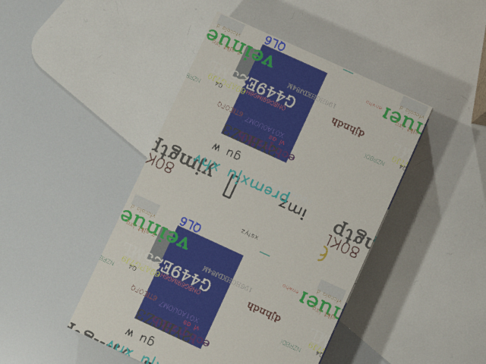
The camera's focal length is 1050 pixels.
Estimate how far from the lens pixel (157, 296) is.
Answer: Depth: 591 millimetres.
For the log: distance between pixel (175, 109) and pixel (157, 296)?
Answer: roughly 107 millimetres
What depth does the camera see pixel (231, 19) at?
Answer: About 610 millimetres from the camera.
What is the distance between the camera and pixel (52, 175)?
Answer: Depth: 629 millimetres.
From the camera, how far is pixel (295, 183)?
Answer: I'd say 598 millimetres.
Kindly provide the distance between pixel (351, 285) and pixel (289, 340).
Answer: 46 millimetres
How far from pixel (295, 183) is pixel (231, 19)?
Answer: Estimated: 103 millimetres.
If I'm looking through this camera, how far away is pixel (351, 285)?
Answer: Depth: 592 millimetres.
